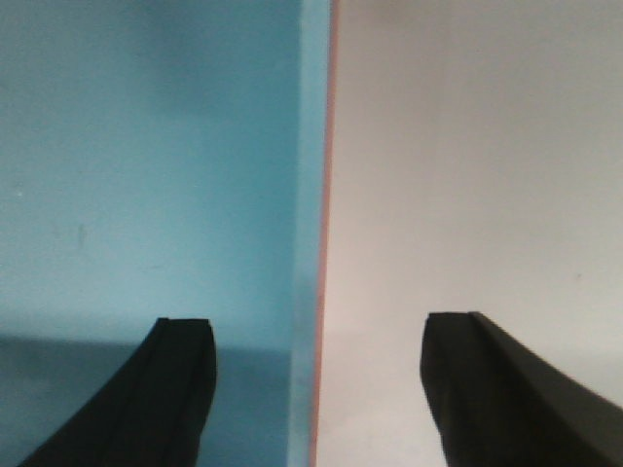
Q1. Range to the spot at (310, 440)? (in metres)
A1. 0.159

Q2. Range to the spot at (208, 75)? (in metres)
A2. 0.191

Q3. Range to the spot at (75, 143)? (in metres)
A3. 0.195

